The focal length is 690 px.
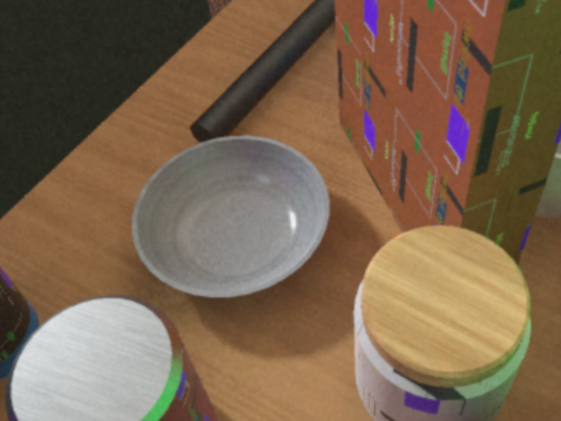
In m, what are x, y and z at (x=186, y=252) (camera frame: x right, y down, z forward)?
(-0.060, 0.027, 0.465)

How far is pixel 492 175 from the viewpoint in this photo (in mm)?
327

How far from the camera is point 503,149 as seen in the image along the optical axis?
1.024 ft

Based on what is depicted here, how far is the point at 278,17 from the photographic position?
0.604m

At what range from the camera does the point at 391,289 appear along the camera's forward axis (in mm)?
330

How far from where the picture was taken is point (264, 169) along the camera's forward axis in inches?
19.25

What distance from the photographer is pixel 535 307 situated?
0.421 meters

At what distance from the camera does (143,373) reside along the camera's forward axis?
306 millimetres

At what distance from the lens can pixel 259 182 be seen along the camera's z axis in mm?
490

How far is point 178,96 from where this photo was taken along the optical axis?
55.7 centimetres

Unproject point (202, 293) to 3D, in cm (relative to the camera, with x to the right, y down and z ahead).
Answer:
(-4.4, 4.8, 41.8)
